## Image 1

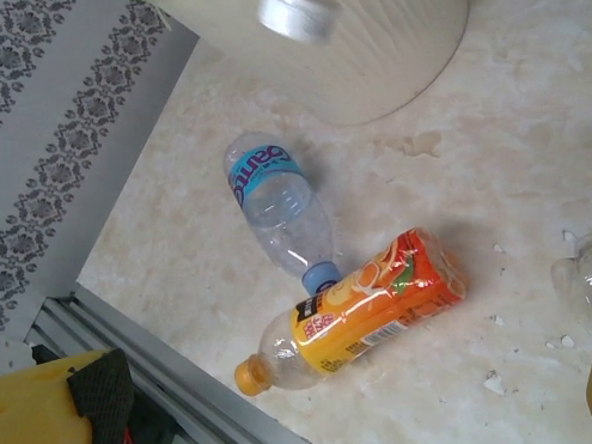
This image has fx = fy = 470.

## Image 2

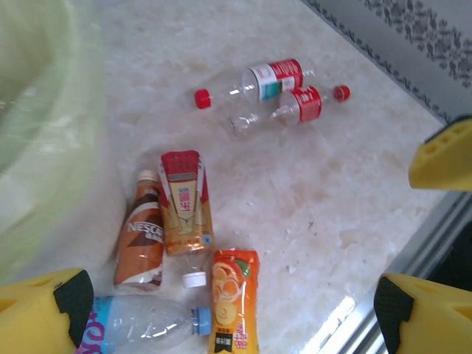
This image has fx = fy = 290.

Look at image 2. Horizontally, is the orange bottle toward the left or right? Left.
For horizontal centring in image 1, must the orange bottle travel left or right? Left.
